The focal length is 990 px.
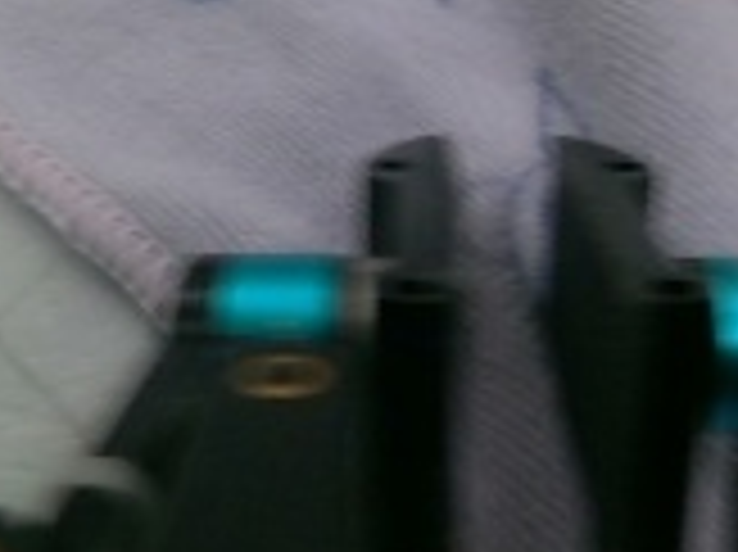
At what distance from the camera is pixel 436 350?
0.259 feet

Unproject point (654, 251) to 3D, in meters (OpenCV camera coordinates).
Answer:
(0.024, -0.002, 0.082)

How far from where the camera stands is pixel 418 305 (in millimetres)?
78

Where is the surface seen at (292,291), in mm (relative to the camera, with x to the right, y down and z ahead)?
(-6, 1, 80)

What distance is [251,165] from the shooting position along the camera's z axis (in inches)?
4.00

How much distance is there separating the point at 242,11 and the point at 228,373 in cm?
5.5

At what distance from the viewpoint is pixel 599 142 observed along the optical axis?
107mm

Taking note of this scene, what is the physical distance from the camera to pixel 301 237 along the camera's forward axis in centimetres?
9.8

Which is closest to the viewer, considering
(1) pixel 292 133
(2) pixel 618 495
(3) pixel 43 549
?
(3) pixel 43 549

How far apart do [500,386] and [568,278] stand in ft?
0.04

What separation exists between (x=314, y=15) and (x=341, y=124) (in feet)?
0.05

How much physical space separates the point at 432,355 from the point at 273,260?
0.02m

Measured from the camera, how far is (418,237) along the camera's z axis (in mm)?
86

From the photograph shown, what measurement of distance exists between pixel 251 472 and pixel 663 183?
60mm

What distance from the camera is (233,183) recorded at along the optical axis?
0.329 ft

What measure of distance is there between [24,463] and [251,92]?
0.05m

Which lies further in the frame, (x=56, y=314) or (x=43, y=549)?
(x=56, y=314)

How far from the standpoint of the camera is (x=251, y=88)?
107 millimetres

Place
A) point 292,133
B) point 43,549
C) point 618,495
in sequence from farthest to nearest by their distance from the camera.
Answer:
point 292,133 → point 618,495 → point 43,549

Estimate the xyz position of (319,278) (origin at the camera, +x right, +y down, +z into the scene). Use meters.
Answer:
(-0.004, 0.000, 0.081)

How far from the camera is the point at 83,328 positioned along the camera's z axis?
0.11m
